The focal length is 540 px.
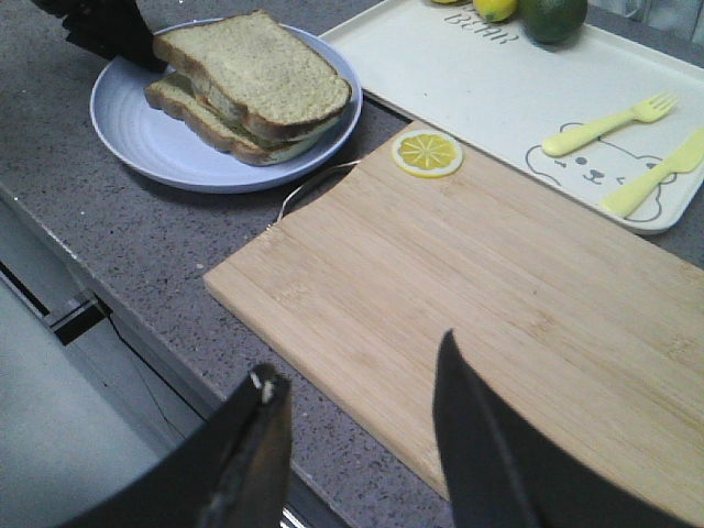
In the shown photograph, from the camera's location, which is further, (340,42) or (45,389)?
(45,389)

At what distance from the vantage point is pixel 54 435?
1172 millimetres

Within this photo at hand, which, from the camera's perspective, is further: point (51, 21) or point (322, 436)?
point (51, 21)

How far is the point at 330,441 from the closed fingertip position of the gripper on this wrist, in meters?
0.208

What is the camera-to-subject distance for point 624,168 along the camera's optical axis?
46.4 cm

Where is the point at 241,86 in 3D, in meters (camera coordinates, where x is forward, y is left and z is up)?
(0.432, 0.085, 0.131)

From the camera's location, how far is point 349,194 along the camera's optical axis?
0.416 meters

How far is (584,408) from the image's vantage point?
0.309 meters

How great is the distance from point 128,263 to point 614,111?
451mm

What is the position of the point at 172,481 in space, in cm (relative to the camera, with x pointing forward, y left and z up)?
(7.3, 2.4, -3.1)

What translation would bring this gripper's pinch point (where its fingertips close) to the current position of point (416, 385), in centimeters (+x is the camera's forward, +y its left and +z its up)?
(19.9, -3.6, -4.6)

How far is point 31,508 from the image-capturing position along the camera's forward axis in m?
1.075

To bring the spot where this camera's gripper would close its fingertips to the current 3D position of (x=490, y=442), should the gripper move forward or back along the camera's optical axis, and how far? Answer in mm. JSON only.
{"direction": "back", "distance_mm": 35}

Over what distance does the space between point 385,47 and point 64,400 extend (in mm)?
1081

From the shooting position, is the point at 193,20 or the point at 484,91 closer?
the point at 484,91

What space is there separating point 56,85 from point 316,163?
0.282m

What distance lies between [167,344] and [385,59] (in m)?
0.370

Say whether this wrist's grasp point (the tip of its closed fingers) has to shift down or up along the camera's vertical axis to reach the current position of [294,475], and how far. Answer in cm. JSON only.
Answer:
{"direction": "down", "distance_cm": 9.2}

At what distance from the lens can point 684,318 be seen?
35.1cm

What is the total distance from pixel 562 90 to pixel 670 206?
16.4cm

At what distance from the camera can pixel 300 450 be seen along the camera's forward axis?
30.6cm

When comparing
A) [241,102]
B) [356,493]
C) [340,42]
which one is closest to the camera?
[356,493]

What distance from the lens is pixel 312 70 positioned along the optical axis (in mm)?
468

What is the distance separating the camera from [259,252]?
1.232 feet

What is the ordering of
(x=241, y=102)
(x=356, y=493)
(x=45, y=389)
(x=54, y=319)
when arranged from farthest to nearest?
1. (x=45, y=389)
2. (x=54, y=319)
3. (x=241, y=102)
4. (x=356, y=493)

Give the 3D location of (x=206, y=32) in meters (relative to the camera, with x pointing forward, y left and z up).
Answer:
(0.471, 0.123, 0.189)

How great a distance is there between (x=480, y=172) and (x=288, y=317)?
0.201 metres
